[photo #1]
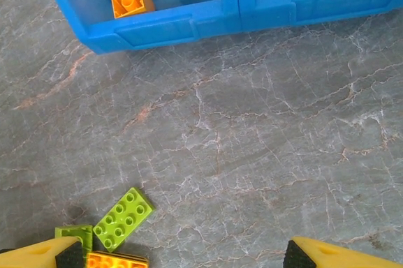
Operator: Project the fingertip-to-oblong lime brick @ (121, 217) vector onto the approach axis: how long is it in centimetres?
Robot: 14.5
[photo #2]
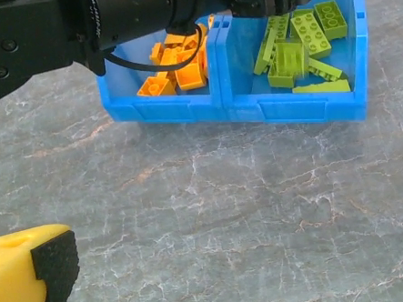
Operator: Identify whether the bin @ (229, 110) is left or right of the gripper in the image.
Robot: left
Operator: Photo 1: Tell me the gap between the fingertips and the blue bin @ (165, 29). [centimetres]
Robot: 20.7
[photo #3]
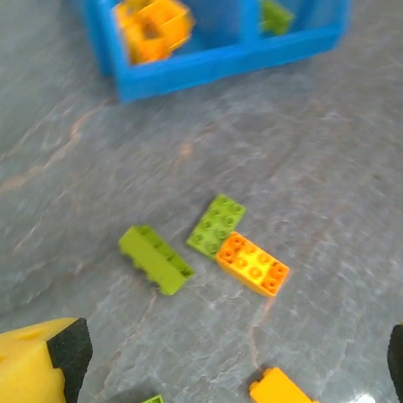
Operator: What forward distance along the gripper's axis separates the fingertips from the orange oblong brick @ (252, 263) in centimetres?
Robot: 19.2
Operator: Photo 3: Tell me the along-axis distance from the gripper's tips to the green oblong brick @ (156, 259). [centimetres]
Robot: 16.5
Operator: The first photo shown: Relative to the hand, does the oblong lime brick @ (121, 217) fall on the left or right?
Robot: left
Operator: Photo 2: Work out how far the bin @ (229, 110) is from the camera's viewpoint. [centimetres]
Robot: 40.1
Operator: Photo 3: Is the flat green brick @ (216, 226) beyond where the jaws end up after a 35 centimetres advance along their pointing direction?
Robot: no
